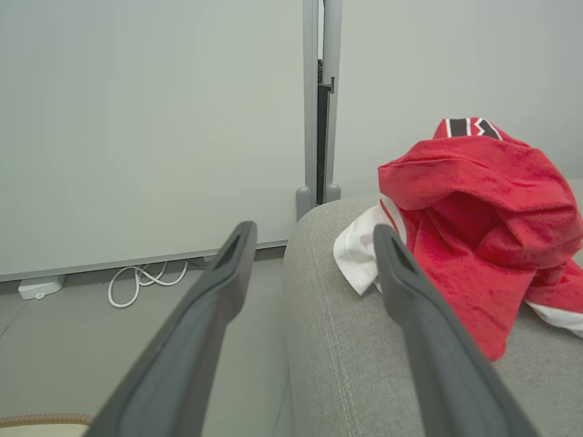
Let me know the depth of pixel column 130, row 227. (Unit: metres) 0.752 metres or so.
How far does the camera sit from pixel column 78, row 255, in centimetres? Looks like 77.0 centimetres.
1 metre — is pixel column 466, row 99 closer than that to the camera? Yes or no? yes
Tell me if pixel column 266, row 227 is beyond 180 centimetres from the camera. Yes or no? no
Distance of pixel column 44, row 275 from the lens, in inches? That's 31.0 inches.
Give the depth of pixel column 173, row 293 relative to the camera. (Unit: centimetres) Roughly 79.7 centimetres from the viewpoint.
